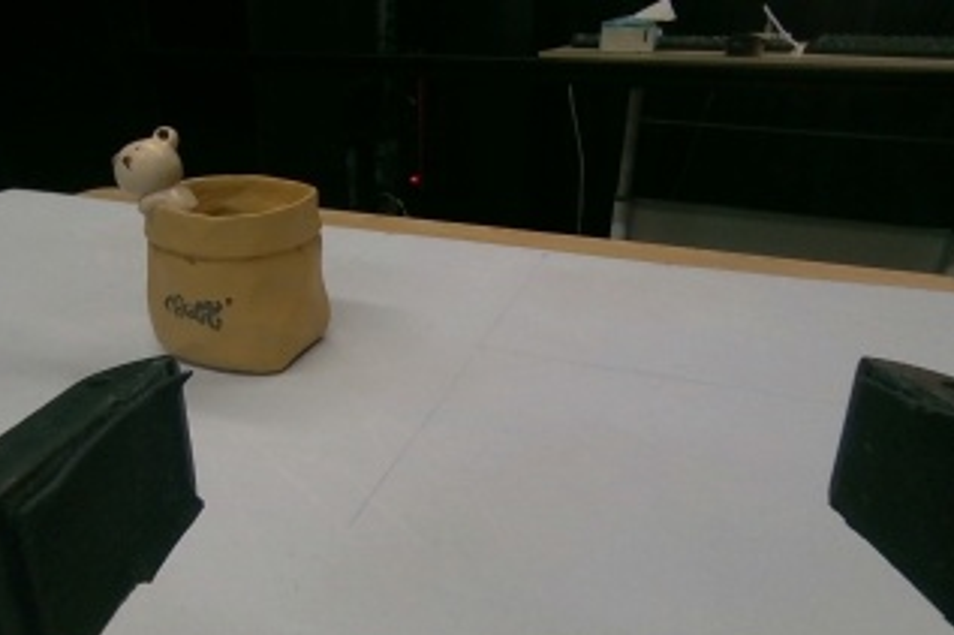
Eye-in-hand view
* **the pot grasp width:** 7.7 cm
* **the pot camera distance:** 28.0 cm
